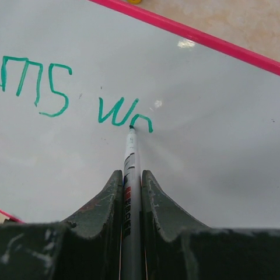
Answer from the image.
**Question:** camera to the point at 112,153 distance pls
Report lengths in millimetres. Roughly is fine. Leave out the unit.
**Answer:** 212

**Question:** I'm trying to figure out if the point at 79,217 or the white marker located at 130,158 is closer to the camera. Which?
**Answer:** point at 79,217

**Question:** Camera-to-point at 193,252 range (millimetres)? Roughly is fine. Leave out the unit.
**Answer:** 31

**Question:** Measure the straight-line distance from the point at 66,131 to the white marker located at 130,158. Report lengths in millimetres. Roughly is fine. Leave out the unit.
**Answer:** 90

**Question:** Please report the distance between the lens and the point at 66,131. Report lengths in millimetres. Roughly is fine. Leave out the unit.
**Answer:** 219

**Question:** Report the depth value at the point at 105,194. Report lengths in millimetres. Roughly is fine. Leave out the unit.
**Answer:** 101

